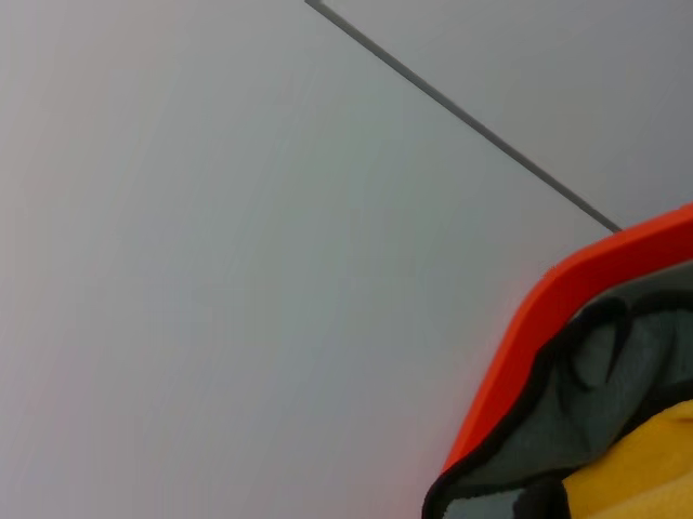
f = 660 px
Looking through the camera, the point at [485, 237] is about 13 inches away.
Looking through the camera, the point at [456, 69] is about 13 inches away.
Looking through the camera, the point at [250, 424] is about 12 inches away.
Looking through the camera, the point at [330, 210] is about 12 inches away.
